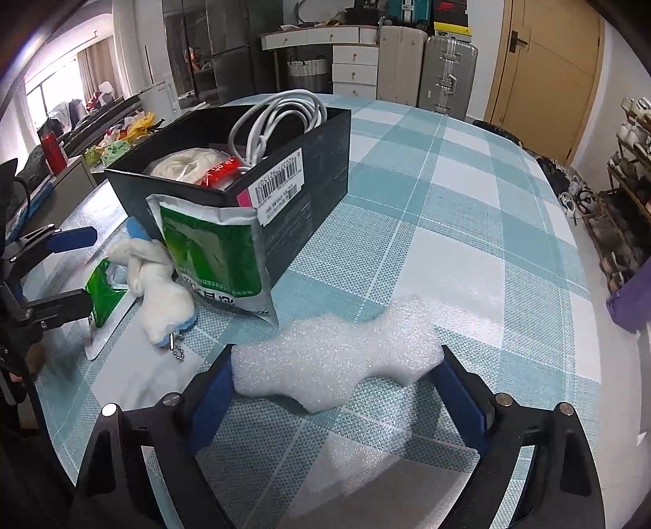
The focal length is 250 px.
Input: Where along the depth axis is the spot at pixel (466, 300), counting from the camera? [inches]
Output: 5.6
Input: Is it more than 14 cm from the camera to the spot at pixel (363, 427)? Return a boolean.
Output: False
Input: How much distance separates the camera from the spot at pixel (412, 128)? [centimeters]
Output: 31.3
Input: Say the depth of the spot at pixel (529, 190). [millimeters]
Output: 233
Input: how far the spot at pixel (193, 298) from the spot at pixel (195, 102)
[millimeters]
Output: 3356
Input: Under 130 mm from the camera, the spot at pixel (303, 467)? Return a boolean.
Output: True
